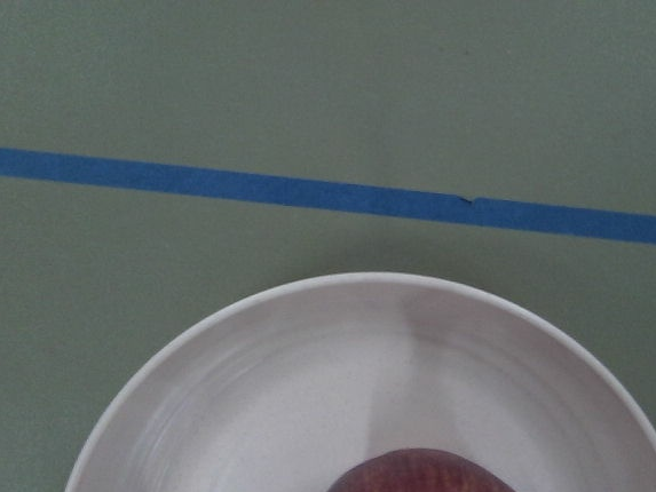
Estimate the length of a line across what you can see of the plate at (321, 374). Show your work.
True size ≈ 16.2 cm
Edge pixels: (107, 410), (640, 410)
Size in the image = 640 − 107 = 533 px
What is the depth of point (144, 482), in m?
0.18
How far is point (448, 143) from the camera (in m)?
0.19
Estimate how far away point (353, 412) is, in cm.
18.3
